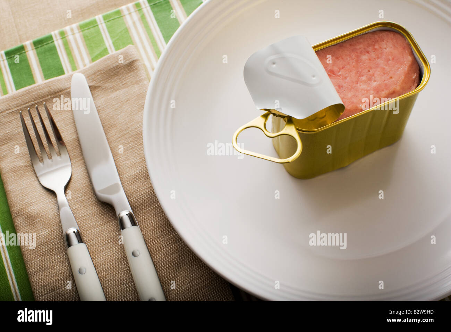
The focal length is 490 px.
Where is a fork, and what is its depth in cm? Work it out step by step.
Position in the image: (58, 184)
Endpoints: (36, 106), (93, 300)
Apparent span = √((93 - 36)² + (300 - 106)²) = 202 px
Actual span ≈ 14.9 cm
Depth = focal length · actual span / apparent span = 490 · 14.9 / 202 = 36.1 cm
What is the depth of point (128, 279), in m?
0.352
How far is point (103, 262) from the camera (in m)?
0.357
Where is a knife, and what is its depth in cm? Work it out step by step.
Position in the image: (112, 188)
Endpoints: (72, 76), (153, 300)
Apparent span = √((153 - 72)² + (300 - 76)²) = 238 px
Actual span ≈ 17.9 cm
Depth = focal length · actual span / apparent span = 490 · 17.9 / 238 = 36.9 cm
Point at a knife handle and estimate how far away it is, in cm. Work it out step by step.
Position in the image: (140, 259)
Endpoints: (123, 212), (153, 300)
Apparent span = √((153 - 123)² + (300 - 212)²) = 93 px
Actual span ≈ 6.5 cm
Depth = focal length · actual span / apparent span = 490 · 6.5 / 93 = 34.2 cm
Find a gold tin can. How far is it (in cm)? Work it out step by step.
Position in the image: (345, 129)
Endpoints: (278, 162), (429, 66)
Apparent span = √((429 - 278)² + (162 - 66)²) = 179 px
Actual span ≈ 12.1 cm
Depth = focal length · actual span / apparent span = 490 · 12.1 / 179 = 33.1 cm
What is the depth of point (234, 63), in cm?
39.4
